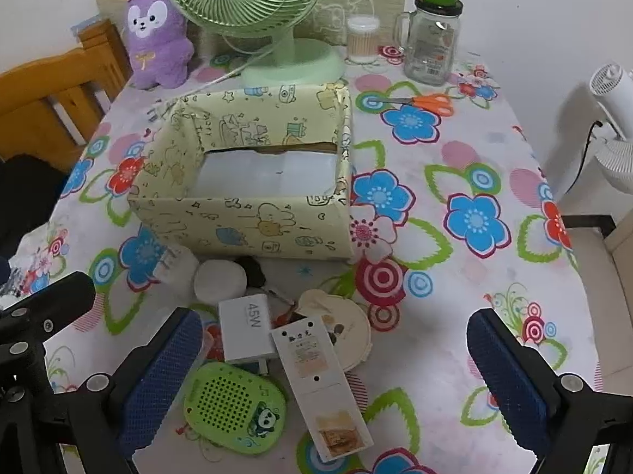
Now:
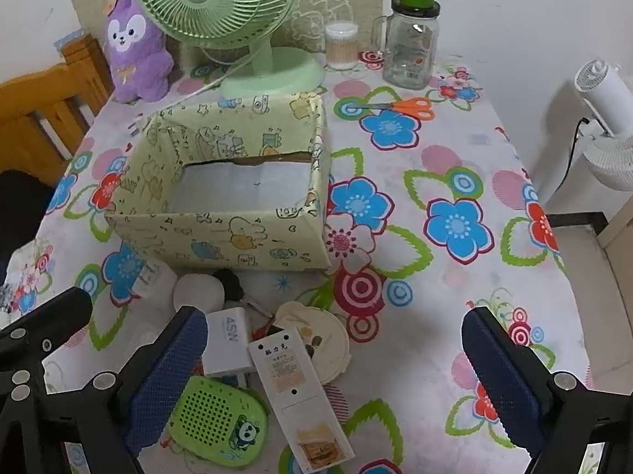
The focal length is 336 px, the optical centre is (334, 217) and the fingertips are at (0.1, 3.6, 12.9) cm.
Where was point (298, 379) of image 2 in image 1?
[321, 366]
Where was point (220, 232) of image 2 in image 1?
[248, 217]
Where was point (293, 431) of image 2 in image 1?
[313, 418]
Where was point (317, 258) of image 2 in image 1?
[342, 247]
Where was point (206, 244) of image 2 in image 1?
[231, 229]
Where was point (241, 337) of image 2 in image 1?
[264, 323]
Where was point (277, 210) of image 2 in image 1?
[307, 198]
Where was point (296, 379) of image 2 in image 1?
[318, 365]
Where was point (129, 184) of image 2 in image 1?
[152, 168]
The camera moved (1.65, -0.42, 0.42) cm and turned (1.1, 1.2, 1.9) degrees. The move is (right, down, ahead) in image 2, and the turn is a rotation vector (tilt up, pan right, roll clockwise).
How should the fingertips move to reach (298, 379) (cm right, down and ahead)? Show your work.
Match in image 1: (321, 366)
Lens distortion: too large to triangulate
Depth: about 24.1 cm
Right of the camera: about -2.8 cm
Down from the camera: about 12.7 cm
Offset = (right, down, depth) - fingertips = (-2.8, 12.7, 24.1) - (0.1, 3.6, 12.9) = (-2.9, 9.1, 11.2) cm
Would closing now pinch that exact spot? no
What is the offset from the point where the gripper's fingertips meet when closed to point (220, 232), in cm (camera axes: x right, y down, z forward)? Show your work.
Match in image 1: (248, 217)
Lens distortion: too large to triangulate
Depth: about 25.7 cm
Right of the camera: about -9.0 cm
Down from the camera: about 1.1 cm
Offset = (right, down, depth) - fingertips = (-9.0, 1.1, 25.7) - (0.1, 3.6, 12.9) = (-9.1, -2.5, 12.8) cm
Would closing now pinch that exact spot? no
